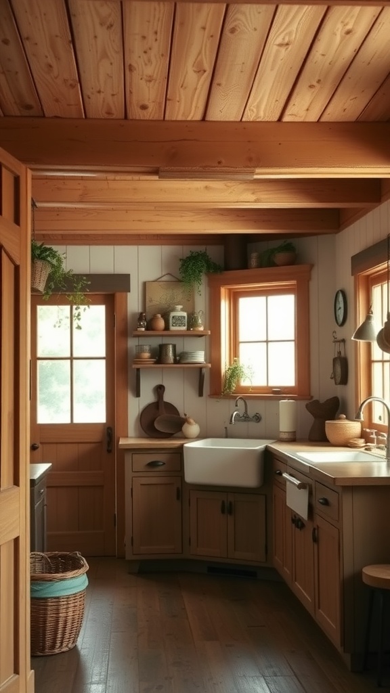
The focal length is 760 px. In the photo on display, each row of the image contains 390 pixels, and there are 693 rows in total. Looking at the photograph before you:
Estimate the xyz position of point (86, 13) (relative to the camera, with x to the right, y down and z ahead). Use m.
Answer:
(-0.36, -1.11, 2.53)

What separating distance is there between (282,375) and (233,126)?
2.85 meters

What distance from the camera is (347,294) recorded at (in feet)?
17.7

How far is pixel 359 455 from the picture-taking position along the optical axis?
465 centimetres

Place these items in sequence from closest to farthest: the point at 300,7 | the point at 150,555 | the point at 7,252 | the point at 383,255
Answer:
the point at 300,7 < the point at 7,252 < the point at 383,255 < the point at 150,555

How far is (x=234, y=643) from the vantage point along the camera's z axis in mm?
4039

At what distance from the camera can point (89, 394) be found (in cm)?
620

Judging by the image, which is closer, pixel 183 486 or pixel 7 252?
pixel 7 252

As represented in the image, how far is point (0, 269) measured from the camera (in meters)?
3.06

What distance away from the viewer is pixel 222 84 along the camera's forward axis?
10.2 ft

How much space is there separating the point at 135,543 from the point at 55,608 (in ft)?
5.48

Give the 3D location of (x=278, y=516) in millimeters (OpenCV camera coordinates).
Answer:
(557, 1135, 5039)

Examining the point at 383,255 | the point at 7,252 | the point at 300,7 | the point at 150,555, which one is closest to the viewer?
the point at 300,7

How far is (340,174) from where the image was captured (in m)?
3.62

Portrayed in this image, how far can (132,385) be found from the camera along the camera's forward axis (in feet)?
20.2

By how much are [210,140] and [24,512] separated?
186 centimetres

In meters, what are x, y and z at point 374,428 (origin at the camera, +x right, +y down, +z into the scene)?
(1.18, 0.54, 4.98)

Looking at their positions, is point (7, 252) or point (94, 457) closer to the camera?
point (7, 252)

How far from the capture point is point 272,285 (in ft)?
19.6

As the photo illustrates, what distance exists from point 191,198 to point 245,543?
2.43 m

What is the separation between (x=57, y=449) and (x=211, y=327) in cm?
159

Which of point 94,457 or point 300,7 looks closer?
point 300,7

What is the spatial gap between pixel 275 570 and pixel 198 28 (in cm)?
384
